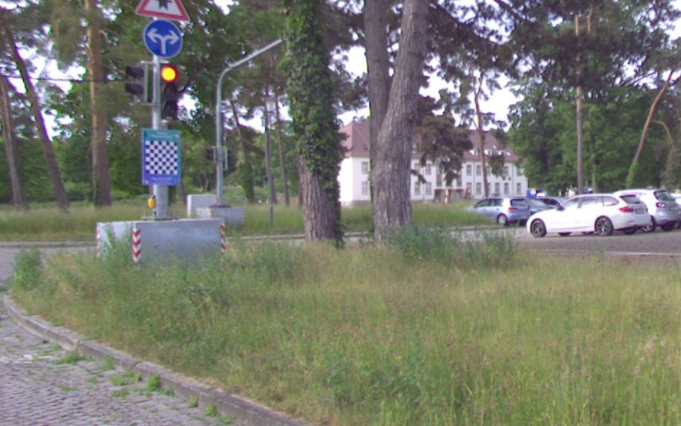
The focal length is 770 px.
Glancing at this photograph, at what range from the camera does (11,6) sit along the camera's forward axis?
40.3 m

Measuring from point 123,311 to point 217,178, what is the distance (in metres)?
24.1

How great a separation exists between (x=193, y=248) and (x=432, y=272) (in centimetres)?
328

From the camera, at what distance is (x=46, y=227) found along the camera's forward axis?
3251 centimetres

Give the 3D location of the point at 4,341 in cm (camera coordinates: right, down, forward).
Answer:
(-384, 144, 996)

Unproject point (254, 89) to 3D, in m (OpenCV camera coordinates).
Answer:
(-7.39, -10.72, 71.04)

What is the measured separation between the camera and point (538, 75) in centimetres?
1827

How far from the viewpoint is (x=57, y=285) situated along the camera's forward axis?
38.5ft

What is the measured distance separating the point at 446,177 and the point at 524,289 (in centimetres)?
3418

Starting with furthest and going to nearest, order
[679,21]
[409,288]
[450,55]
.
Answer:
1. [450,55]
2. [679,21]
3. [409,288]

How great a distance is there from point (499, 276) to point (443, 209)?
2627 cm

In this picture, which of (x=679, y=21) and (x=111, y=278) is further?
(x=679, y=21)

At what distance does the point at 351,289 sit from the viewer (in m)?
9.90

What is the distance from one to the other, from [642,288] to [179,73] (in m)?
34.3

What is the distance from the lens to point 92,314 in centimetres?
964

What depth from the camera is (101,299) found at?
1009cm

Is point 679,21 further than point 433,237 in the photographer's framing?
Yes

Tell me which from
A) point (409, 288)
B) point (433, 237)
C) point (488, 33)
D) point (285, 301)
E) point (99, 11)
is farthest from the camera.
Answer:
point (99, 11)

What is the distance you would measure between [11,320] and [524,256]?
23.4 ft

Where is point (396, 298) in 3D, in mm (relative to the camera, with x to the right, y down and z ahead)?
(681, 993, 9303)

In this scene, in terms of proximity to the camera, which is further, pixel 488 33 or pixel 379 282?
pixel 488 33

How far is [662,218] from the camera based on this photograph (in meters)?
25.8

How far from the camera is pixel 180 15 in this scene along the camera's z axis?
1285cm
